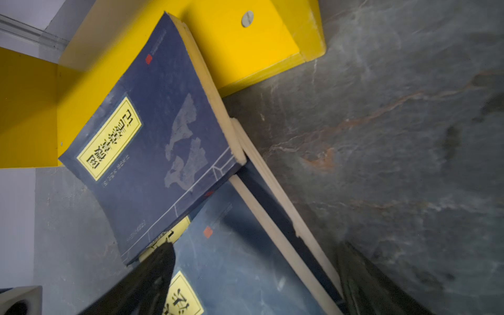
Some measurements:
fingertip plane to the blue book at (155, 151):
7 cm
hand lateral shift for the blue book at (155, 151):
left 8 cm
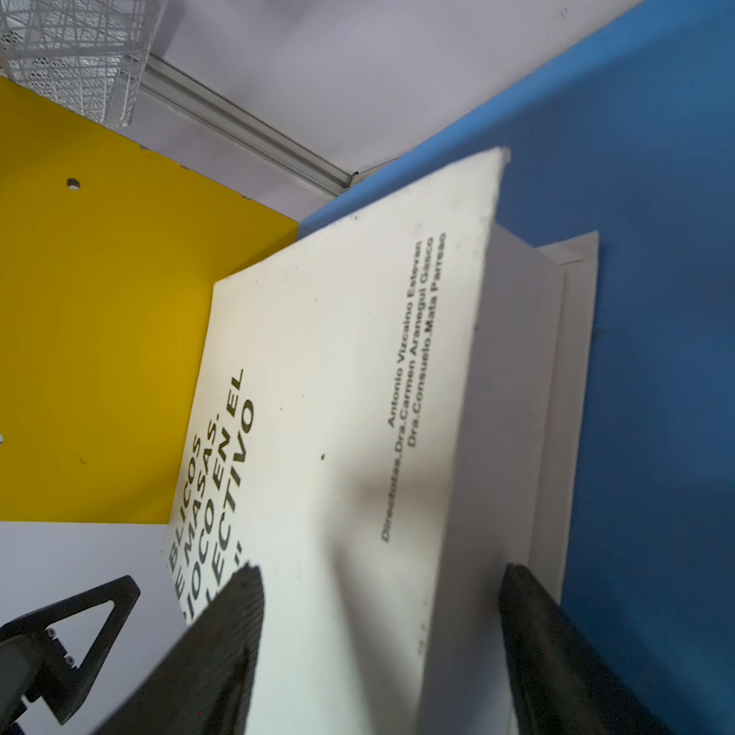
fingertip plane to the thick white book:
2 cm
